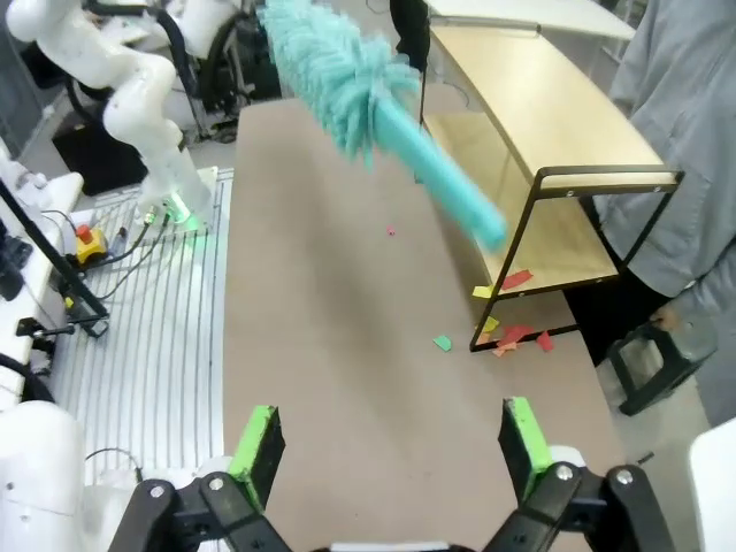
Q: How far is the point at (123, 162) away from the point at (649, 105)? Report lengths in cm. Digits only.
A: 249.3
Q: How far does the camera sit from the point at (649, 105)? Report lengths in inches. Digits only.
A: 22.5
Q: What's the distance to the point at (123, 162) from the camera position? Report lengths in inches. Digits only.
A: 81.9
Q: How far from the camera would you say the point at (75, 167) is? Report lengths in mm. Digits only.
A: 1991
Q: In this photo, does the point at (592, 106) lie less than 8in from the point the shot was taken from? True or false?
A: False
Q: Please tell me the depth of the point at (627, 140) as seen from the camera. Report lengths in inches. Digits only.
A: 15.8
